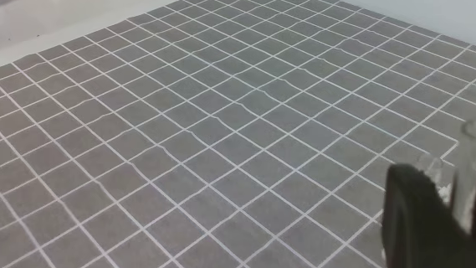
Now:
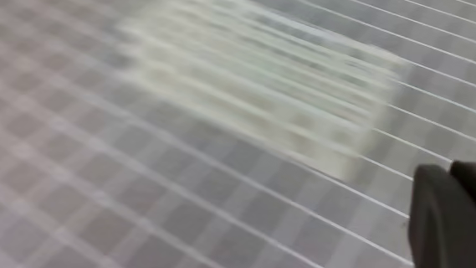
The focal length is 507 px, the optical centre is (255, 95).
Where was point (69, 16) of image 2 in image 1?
[285, 192]
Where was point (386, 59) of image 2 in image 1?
out of view
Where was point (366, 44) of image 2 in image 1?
out of view
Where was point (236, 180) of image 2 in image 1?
out of view
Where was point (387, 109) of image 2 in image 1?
out of view
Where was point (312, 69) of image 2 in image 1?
out of view
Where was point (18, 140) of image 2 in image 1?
out of view
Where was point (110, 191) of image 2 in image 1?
out of view
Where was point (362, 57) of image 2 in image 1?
out of view
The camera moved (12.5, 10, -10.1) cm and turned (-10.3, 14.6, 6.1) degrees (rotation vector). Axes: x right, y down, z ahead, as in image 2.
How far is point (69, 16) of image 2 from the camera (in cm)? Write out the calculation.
In image 1: (285, 192)
Lens distortion: small
Corrected for the turn = (285, 192) rotated by (10.3, -14.6, -6.1) degrees = (160, 103)
Shift in x = 160 − 69 = 91 px
Pixels from centre = 160 − 255 = -95 px
Depth = (focal length × move right − pixels from centre × move ahead) / shift = (507 × 12.5 − (-95) × (-10.1)) / 91 = (6337.5 − 959.5) / 91 = 5378 / 91 = 59.1 cm
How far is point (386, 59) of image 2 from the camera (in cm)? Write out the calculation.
In image 1: out of view, so can't triangulate
Depth ≈ 56.6 cm
